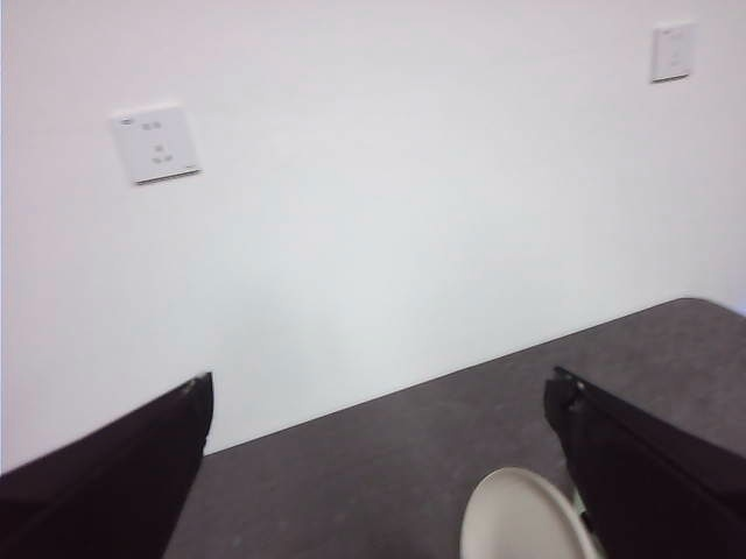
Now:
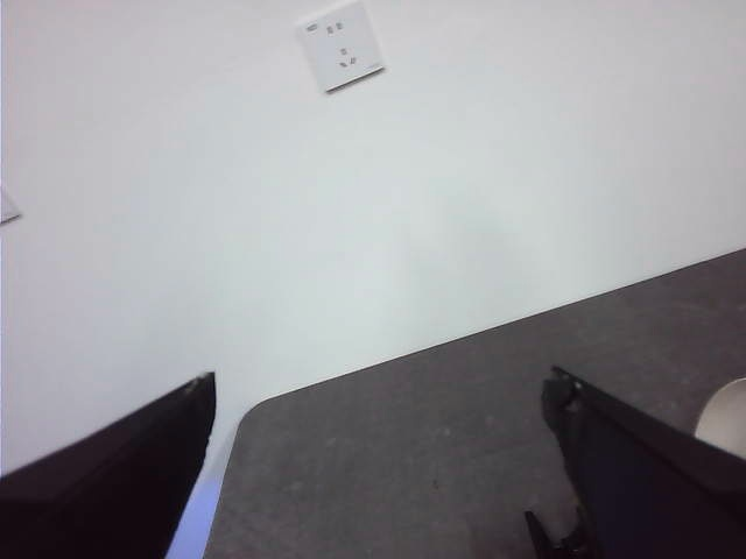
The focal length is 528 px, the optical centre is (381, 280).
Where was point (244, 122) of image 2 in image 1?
[34, 201]
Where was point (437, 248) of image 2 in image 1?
[240, 345]
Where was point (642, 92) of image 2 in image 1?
[424, 223]
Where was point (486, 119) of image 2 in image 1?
[295, 229]
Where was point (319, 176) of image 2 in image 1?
[117, 265]
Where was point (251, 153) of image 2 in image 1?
[37, 234]
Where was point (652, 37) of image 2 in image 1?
[432, 182]
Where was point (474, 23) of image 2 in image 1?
[289, 146]
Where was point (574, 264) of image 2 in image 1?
[367, 365]
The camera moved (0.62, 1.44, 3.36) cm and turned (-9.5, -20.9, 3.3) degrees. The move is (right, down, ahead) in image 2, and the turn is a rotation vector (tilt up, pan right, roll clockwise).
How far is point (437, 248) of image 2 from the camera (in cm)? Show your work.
Same point in image 1: (240, 345)
Lens distortion: small
Without the rotation = (240, 345) rotated by (9.5, 20.9, -3.3) degrees = (438, 258)
Parallax in y = 258 − 248 = 10 px
Pixels from centre = 258 − 280 = -22 px
Depth = (focal length × move down − pixels from centre × move ahead) / parallax = (528 × 1.44 − (-22) × 3.36) / 10 = (760.32 − (-73.92)) / 10 = 834.24 / 10 = 83.4 cm
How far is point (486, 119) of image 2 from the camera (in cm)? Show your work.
Same point in image 1: (295, 229)
Lens distortion: small
Without the rotation = (295, 229) rotated by (9.5, 20.9, -3.3) degrees = (485, 136)
Parallax in y = 136 − 119 = 17 px
Pixels from centre = 136 − 280 = -144 px
Depth = (focal length × move down − pixels from centre × move ahead) / parallax = (528 × 1.44 − (-144) × 3.36) / 17 = (760.32 − (-483.84)) / 17 = 1244.16 / 17 = 73.2 cm
